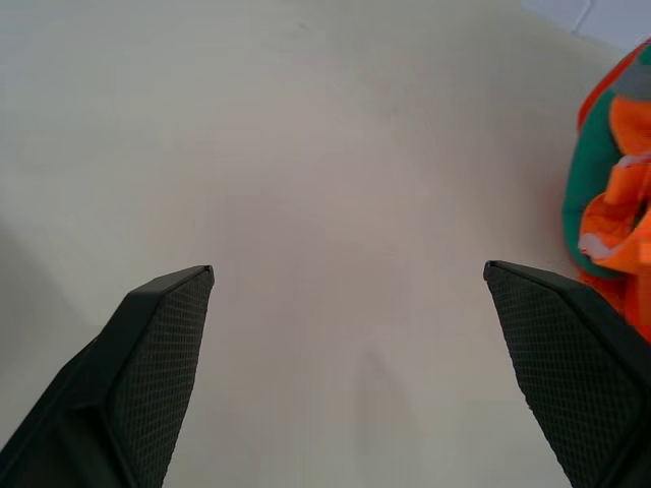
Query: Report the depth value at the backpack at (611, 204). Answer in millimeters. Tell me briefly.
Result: Seen from the camera, the backpack at (611, 204) lies at a depth of 203 mm.
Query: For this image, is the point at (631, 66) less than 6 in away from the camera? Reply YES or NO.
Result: NO
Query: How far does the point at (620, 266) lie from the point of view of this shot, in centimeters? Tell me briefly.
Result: The camera is separated from the point at (620, 266) by 18.1 cm.
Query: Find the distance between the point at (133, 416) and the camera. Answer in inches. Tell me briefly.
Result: Seen from the camera, the point at (133, 416) lies at a depth of 2.4 in.
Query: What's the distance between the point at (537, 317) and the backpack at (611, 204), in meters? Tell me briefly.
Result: Taking depth into account, the point at (537, 317) and the backpack at (611, 204) are 0.167 m apart.
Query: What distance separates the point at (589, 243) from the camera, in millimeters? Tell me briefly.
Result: Seen from the camera, the point at (589, 243) lies at a depth of 200 mm.
